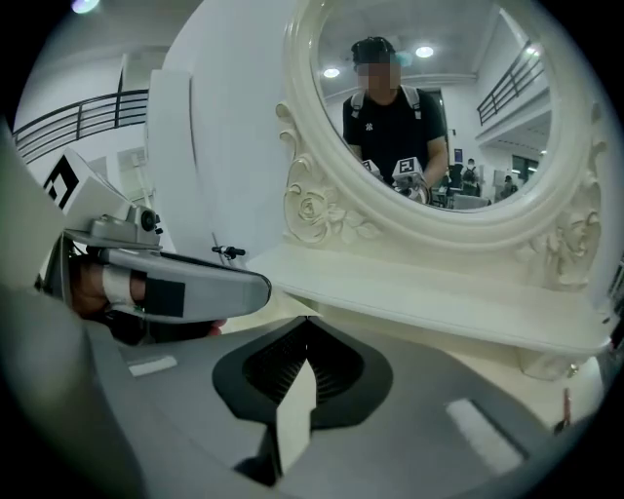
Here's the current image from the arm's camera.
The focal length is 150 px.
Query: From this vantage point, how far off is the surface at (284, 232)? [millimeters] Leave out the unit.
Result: 382
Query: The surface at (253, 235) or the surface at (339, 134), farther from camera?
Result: surface at (253, 235)
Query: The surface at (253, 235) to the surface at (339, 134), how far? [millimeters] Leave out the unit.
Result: 449
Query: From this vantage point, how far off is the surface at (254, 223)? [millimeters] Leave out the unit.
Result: 510
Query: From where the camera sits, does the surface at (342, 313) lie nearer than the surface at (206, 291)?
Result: No
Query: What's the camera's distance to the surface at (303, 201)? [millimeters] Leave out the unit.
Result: 287
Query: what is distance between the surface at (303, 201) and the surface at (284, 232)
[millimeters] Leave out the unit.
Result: 122
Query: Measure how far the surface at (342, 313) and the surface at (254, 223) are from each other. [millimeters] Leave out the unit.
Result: 417
